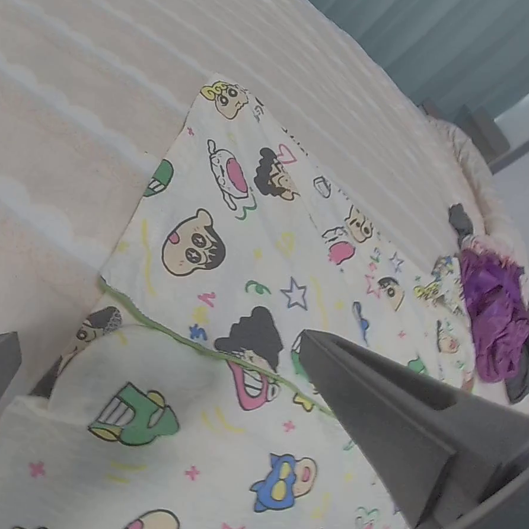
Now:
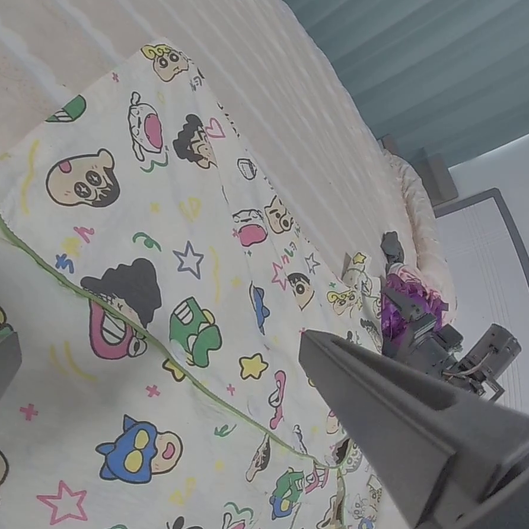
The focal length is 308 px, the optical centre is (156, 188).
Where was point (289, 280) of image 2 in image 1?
[380, 286]
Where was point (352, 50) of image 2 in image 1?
[374, 22]
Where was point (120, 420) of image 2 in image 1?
[266, 459]
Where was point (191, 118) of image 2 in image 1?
[264, 152]
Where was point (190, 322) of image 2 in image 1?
hidden
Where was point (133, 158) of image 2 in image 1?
[227, 209]
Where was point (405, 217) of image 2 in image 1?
[464, 183]
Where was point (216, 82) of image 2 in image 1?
[271, 103]
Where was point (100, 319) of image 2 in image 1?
[241, 377]
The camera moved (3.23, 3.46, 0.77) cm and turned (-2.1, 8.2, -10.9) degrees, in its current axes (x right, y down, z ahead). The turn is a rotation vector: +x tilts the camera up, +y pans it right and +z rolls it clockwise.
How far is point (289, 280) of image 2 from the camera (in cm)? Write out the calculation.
Match in image 1: (380, 286)
Lens distortion: too large to triangulate
Depth ≈ 29.1 cm
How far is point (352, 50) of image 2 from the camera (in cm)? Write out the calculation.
Match in image 1: (374, 22)
Lens distortion: too large to triangulate
Depth ≈ 117.4 cm
